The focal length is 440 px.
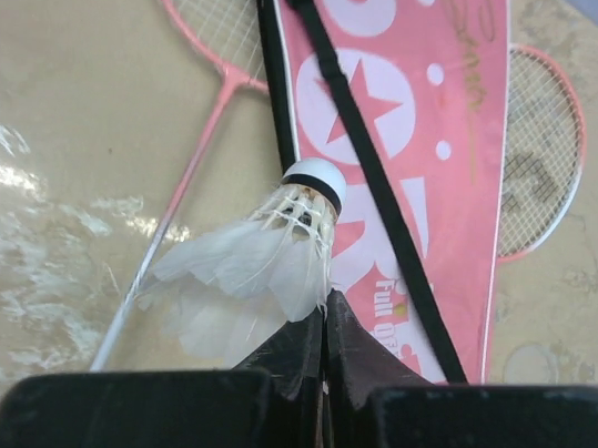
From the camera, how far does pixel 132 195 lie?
0.30 metres

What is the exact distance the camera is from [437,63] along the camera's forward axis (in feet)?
1.19

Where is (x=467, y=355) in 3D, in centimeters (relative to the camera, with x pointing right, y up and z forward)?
(14.6, -11.4, 36.2)

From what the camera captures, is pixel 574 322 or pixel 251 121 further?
pixel 574 322

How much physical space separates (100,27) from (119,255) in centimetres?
15.5

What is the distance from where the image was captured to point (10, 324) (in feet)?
0.90

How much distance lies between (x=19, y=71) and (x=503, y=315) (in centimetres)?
42.9

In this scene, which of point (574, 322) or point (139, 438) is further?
point (574, 322)

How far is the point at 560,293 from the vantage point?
430 millimetres

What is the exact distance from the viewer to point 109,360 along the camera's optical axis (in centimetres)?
28.9

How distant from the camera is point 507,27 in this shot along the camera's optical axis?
39.3cm

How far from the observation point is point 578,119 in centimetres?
46.0

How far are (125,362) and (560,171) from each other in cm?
44.4

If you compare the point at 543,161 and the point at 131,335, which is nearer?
the point at 131,335

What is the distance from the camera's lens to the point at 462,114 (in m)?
0.37

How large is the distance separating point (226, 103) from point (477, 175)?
216mm

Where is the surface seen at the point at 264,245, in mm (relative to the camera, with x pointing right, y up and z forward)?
(-10, -7, 133)

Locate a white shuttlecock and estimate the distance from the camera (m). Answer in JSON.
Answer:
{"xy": [260, 257], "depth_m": 0.130}
